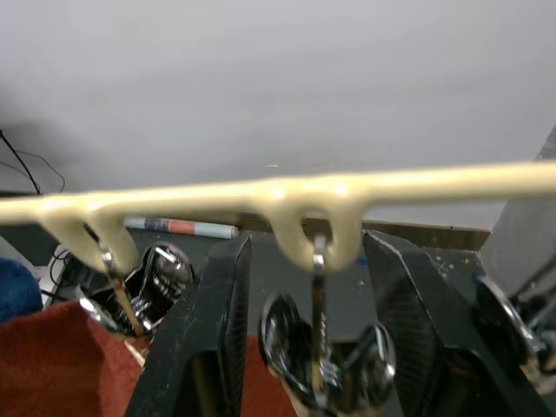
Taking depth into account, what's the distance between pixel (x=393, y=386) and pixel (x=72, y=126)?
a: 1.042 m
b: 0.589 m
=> a
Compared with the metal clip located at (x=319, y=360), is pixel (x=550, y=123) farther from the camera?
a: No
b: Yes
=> b
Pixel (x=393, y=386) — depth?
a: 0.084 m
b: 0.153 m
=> a
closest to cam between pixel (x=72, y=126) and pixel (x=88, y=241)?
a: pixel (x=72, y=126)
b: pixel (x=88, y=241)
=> b
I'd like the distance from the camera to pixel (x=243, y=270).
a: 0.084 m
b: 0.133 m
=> a
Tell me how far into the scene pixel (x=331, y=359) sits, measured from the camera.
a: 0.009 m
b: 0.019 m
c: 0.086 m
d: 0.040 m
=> c
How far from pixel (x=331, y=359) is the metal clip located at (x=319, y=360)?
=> 0.003 m
